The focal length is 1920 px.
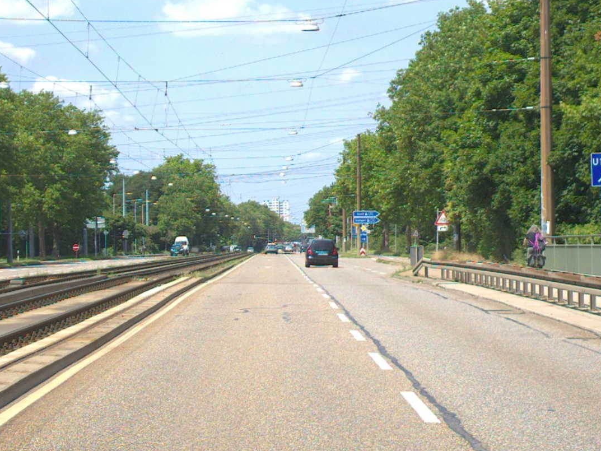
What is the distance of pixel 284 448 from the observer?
514 inches

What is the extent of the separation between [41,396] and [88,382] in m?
1.54

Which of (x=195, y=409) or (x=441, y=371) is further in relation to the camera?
(x=441, y=371)

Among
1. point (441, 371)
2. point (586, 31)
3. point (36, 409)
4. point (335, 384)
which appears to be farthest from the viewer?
point (586, 31)

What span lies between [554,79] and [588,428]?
2348 inches

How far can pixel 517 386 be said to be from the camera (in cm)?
1863

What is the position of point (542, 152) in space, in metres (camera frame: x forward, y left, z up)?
(76.97, -9.68, 2.89)

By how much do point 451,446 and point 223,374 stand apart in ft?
21.9

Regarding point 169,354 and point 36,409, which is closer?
point 36,409

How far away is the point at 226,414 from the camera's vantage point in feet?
50.3

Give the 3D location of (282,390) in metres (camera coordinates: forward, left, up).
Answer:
(17.68, 0.17, -1.51)

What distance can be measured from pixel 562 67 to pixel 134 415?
53.8m

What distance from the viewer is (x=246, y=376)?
63.4 feet

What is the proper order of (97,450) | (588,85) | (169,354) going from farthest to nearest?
(588,85)
(169,354)
(97,450)

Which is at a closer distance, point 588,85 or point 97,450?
point 97,450

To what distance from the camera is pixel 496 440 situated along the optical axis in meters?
13.6

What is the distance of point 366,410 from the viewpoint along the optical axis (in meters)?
15.8

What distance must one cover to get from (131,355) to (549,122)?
53419mm

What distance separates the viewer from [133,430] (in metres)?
14.2

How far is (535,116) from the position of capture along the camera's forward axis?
78354 mm

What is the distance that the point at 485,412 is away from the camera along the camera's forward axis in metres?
15.7

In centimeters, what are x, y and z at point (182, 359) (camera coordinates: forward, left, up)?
(2147, 132, -150)

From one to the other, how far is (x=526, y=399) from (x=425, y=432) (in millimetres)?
3122
